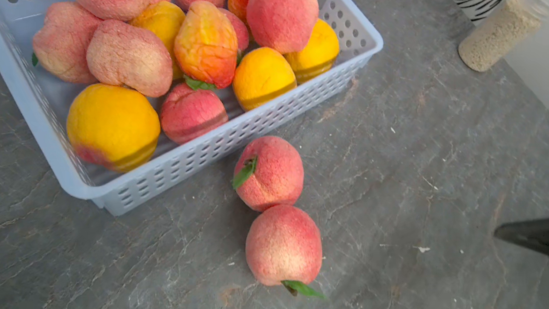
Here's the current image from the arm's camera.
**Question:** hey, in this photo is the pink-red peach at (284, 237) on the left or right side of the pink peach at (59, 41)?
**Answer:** right

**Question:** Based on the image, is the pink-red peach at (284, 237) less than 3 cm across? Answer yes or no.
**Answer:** no

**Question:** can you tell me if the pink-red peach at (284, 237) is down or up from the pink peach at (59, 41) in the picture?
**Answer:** down

